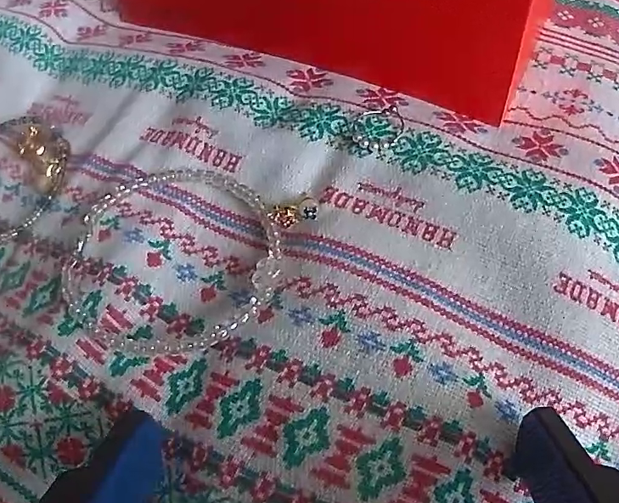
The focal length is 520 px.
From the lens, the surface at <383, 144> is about 157 millimetres away.
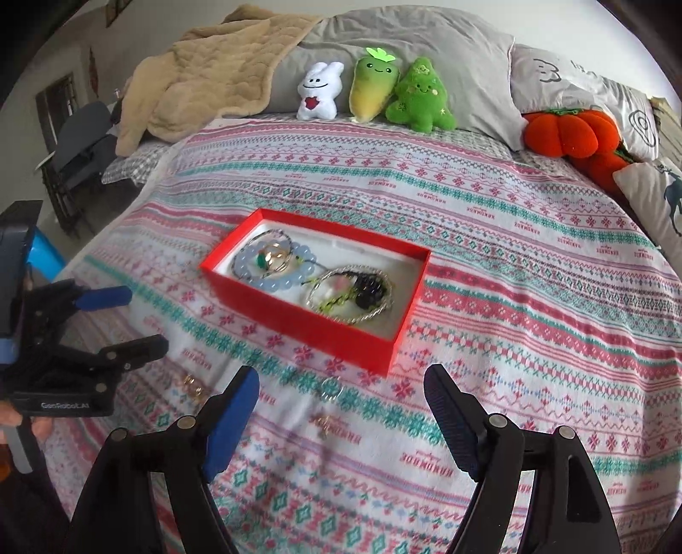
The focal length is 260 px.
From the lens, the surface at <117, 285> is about 253 millimetres away.
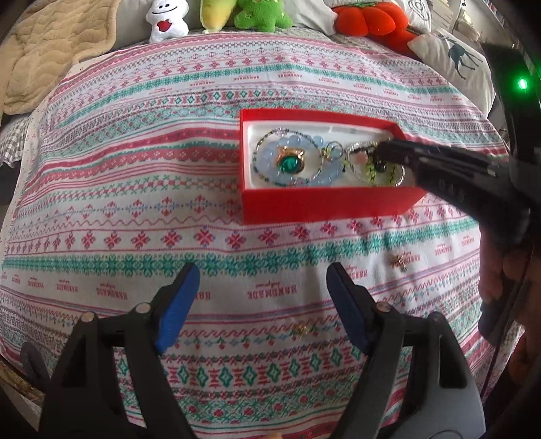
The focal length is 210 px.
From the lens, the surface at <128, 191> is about 171 millimetres away.
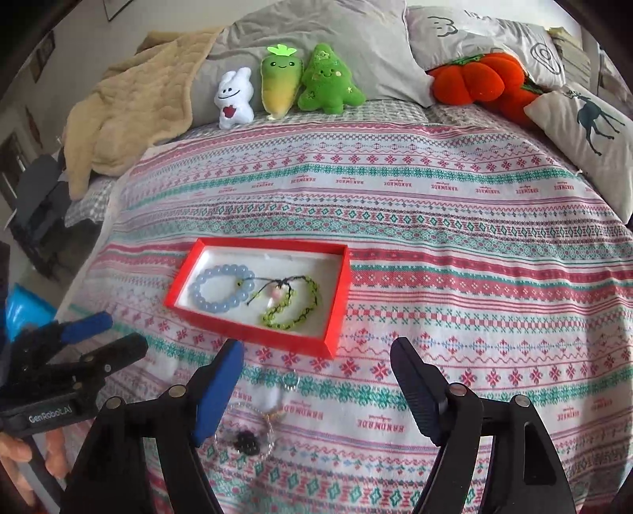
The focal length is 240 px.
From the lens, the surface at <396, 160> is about 331 millimetres away.
